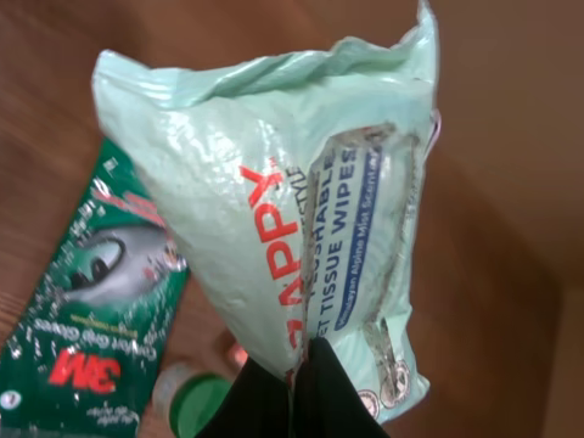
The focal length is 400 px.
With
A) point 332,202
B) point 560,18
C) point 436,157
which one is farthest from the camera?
point 436,157

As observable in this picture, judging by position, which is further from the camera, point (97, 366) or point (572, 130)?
point (572, 130)

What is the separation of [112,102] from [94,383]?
367 mm

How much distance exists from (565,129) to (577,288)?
0.601 m

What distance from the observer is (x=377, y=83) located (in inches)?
3.53

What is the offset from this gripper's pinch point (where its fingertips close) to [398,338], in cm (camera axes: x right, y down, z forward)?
(3.1, 0.0, 1.6)

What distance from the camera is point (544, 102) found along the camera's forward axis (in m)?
0.554

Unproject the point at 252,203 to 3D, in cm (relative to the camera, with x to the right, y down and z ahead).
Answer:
(-0.8, -0.3, 7.7)

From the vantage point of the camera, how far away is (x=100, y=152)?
0.395m

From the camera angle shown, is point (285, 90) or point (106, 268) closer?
point (285, 90)

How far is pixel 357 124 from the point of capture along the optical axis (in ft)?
0.280

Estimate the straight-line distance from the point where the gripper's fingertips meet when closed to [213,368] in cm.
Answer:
39.2

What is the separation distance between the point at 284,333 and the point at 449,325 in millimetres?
709

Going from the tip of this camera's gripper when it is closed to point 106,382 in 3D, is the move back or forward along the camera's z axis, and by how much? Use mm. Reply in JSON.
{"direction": "forward", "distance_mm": 278}

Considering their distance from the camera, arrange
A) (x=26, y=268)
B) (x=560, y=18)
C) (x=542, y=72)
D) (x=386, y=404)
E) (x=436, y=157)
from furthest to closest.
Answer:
(x=436, y=157), (x=542, y=72), (x=560, y=18), (x=26, y=268), (x=386, y=404)

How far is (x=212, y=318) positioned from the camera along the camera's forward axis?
457mm

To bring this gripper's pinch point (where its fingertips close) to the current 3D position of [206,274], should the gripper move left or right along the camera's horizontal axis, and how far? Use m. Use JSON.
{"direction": "left", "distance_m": 0.017}

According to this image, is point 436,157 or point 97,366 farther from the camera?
point 436,157

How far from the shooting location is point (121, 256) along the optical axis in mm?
390

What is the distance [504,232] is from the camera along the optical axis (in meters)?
0.846

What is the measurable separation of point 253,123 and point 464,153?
0.720m

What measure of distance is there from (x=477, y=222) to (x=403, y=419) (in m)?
0.405

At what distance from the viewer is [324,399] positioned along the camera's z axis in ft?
0.211

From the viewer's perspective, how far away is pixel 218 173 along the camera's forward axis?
0.077m

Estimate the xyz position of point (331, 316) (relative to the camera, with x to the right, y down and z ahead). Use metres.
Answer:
(0.010, 0.024, 0.095)

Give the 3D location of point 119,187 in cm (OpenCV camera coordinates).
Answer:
(-17.1, -3.1, 39.3)

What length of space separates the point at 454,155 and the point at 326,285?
71.5 centimetres
